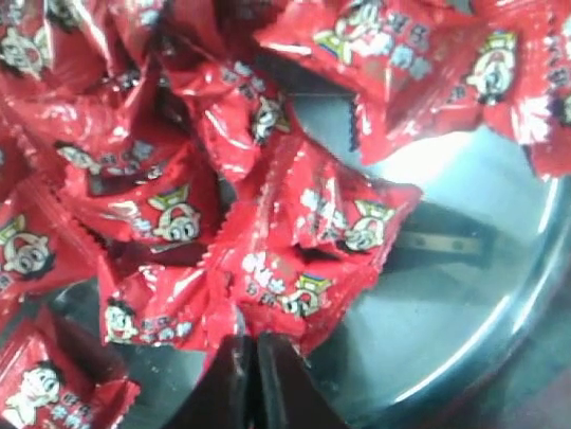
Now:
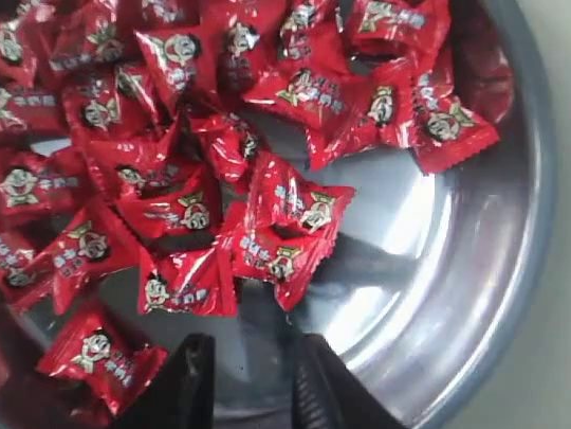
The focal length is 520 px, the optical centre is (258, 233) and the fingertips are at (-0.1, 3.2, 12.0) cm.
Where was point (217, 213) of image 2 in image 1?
[212, 213]
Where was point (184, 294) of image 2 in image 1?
[159, 330]
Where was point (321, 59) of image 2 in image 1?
out of view
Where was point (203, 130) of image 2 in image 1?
[190, 93]
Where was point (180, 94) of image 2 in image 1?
[149, 31]
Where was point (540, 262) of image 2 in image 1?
out of view
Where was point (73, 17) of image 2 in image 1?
out of view
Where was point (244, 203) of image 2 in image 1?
[253, 210]
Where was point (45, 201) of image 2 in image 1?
out of view
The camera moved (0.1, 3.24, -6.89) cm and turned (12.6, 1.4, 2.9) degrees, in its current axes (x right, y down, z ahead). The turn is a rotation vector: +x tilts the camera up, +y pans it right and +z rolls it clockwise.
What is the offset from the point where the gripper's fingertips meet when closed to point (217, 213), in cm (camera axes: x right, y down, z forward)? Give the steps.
In image 1: (212, 213)
Lens distortion: small
Without the rotation = (212, 213) rotated by (-12.6, -1.4, -2.9) degrees = (200, 331)
Parallax in y = 331 - 213 = 118 px
Pixels from centre = 331 - 233 = 98 px
Depth = (focal length * move down - pixels from centre * move ahead) / parallax = (520 * 3.24 - 98 * (-6.89)) / 118 = (1684.8 - (-675.22)) / 118 = 2360.02 / 118 = 20.0 cm
Right of the camera = (x - centre x) * depth / focal length = (217 - 258) * 20.0 / 520 = -1.6 cm
Down from the camera = (y - centre y) * depth / focal length = (213 - 233) * 20.0 / 520 = -0.8 cm
From the fingertips = (right, down, depth) - fingertips = (-1.6, -0.8, 20.0) - (-0.1, 3.2, 12.0) = (-1.5, -4.0, 8.0) cm
If I closed now, would that point be between the fingertips? no
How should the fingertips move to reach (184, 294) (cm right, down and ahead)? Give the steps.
In image 1: (159, 330)
Lens distortion: small
Without the rotation = (159, 330) rotated by (-12.6, -1.4, -2.9) degrees = (147, 462)
Parallax in y = 462 - 294 = 168 px
Pixels from centre = 462 - 233 = 229 px
Depth = (focal length * move down - pixels from centre * move ahead) / parallax = (520 * 3.24 - 229 * (-6.89)) / 168 = (1684.8 - (-1577.81)) / 168 = 3262.61 / 168 = 19.4 cm
Right of the camera = (x - centre x) * depth / focal length = (184 - 258) * 19.4 / 520 = -2.8 cm
Down from the camera = (y - centre y) * depth / focal length = (294 - 233) * 19.4 / 520 = 2.3 cm
From the fingertips = (right, down, depth) - fingertips = (-2.8, 2.3, 19.4) - (-0.1, 3.2, 12.0) = (-2.7, -0.9, 7.4) cm
If I closed now, would that point be between the fingertips? no
